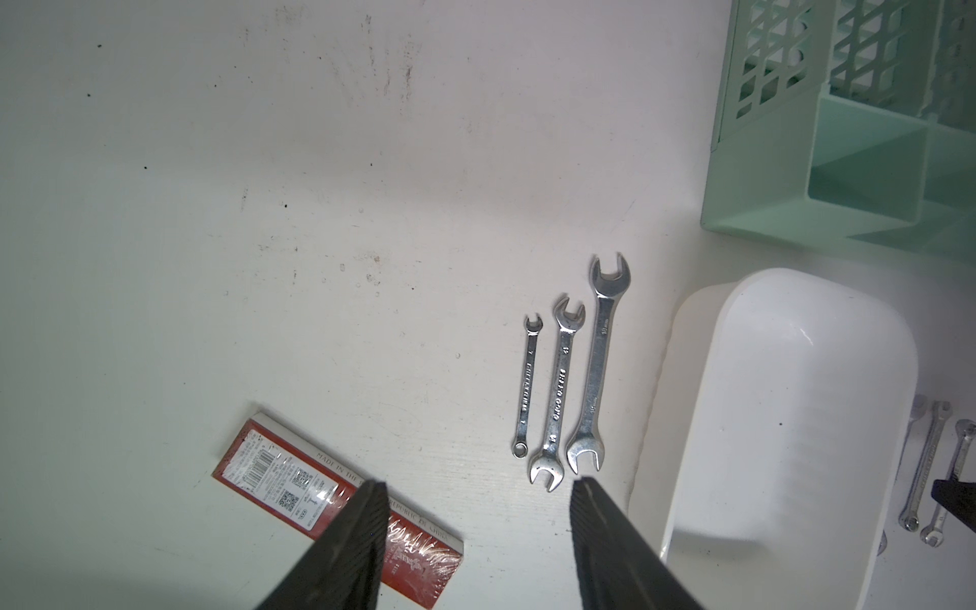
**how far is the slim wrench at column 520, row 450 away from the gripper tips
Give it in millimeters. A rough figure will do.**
206 millimetres.

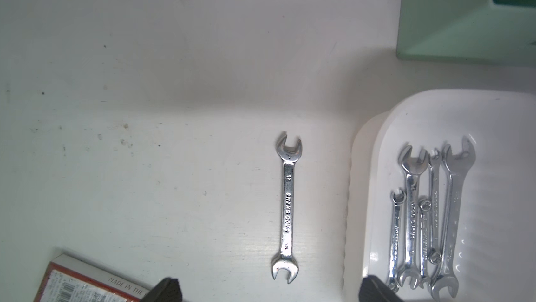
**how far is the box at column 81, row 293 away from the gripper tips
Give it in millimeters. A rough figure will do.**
233 millimetres.

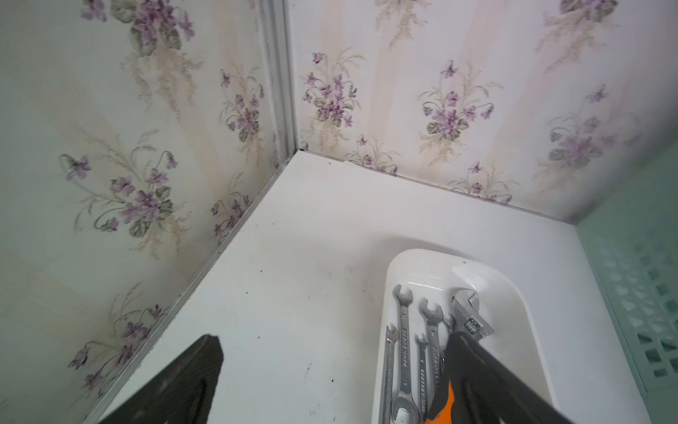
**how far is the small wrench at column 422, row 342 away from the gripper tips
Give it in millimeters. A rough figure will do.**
265 millimetres.

